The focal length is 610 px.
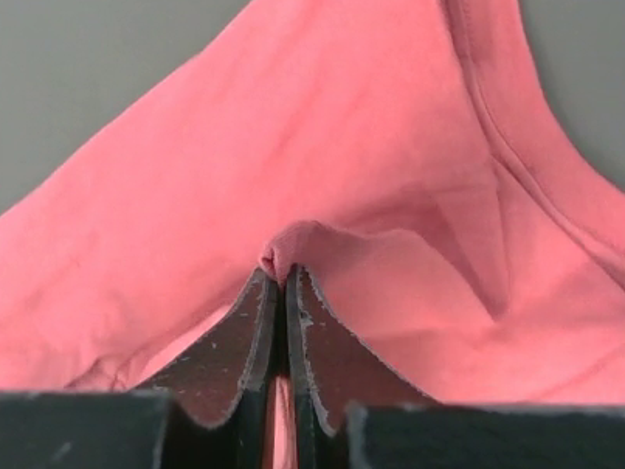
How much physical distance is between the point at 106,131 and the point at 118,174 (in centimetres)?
2.5

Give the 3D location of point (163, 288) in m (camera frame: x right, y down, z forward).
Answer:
(-0.072, 0.026, 0.294)

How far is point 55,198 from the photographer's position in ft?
1.075

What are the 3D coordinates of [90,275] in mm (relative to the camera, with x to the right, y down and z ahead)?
(-116, 21, 318)

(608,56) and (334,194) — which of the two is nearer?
(608,56)

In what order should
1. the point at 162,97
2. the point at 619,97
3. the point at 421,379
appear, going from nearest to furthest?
the point at 619,97 < the point at 421,379 < the point at 162,97

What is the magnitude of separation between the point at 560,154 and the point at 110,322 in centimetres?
22.7

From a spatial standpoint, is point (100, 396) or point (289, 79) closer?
point (100, 396)

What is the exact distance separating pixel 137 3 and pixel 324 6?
0.112 m

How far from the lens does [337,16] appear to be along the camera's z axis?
236 mm

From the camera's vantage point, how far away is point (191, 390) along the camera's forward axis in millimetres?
78

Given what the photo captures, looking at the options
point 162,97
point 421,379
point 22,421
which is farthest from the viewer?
point 162,97

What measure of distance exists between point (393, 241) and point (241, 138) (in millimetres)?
91

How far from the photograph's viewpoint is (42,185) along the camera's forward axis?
1.090ft

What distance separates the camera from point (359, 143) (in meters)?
0.242

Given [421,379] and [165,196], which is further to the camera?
[165,196]

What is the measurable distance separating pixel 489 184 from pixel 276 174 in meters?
0.090

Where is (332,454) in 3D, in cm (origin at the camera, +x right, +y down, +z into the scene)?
(0.1, 1.6, 4.6)

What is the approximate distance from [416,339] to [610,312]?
0.068m

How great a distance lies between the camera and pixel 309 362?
0.294 feet

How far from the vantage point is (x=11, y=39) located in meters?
0.339

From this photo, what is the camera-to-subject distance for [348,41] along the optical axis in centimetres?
23.6

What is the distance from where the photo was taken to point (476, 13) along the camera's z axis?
0.221 metres
